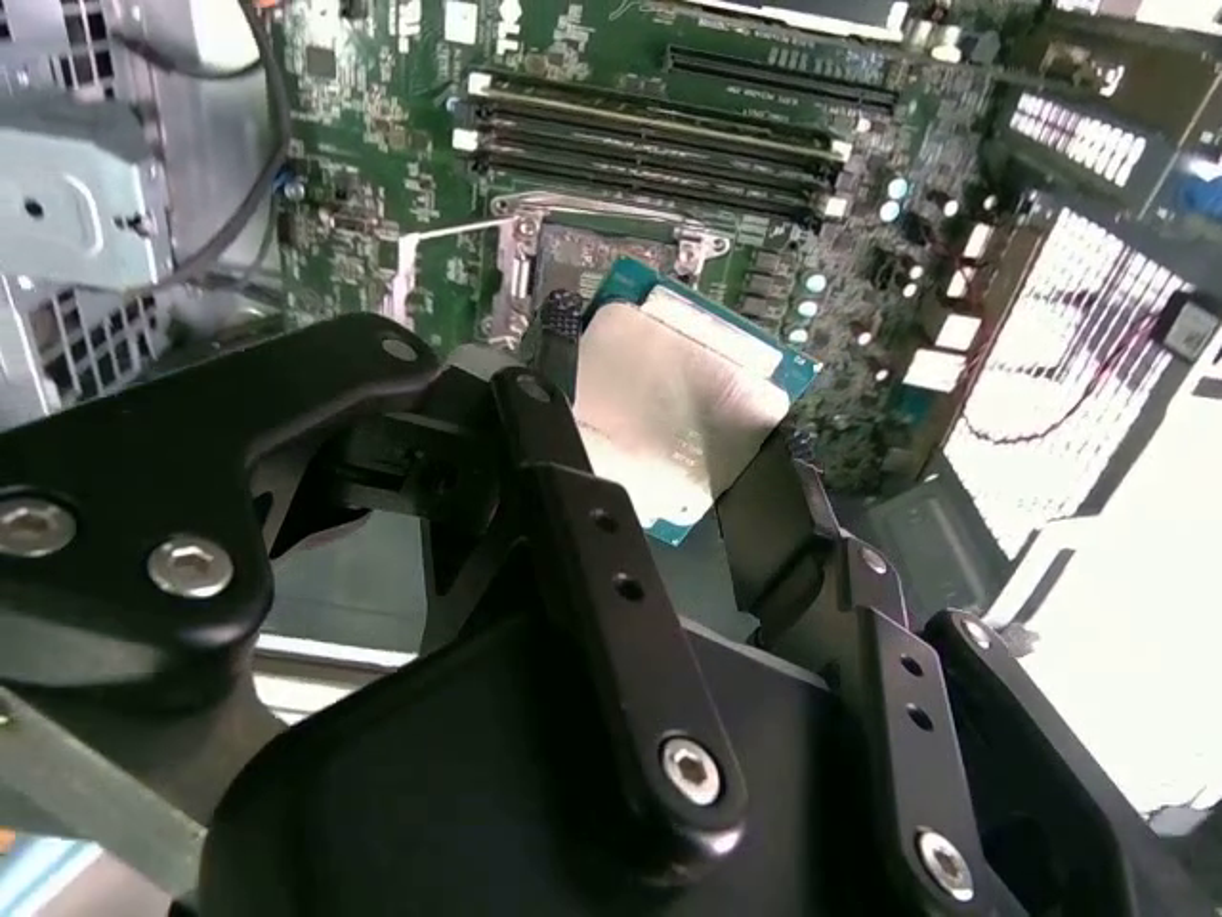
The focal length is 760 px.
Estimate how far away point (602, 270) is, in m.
0.332
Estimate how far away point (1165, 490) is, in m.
0.211
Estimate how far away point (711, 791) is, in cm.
6.1
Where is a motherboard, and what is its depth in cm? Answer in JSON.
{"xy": [493, 148], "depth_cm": 30.4}
